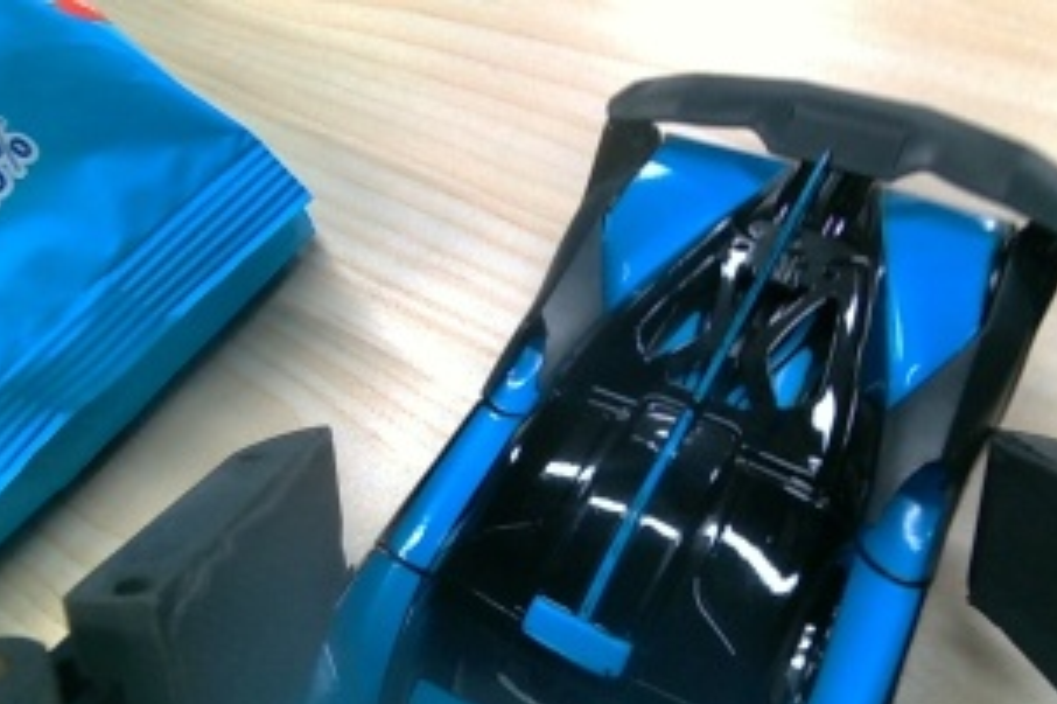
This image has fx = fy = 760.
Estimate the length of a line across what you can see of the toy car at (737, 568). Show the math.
Physical size ≈ 5.5 cm
Endpoints: (473, 414), (899, 663)
Apparent size = √((899 - 473)² + (663 - 414)²) = 493 px
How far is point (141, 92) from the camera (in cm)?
10.8
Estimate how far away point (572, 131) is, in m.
0.163
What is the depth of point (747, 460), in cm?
7.9
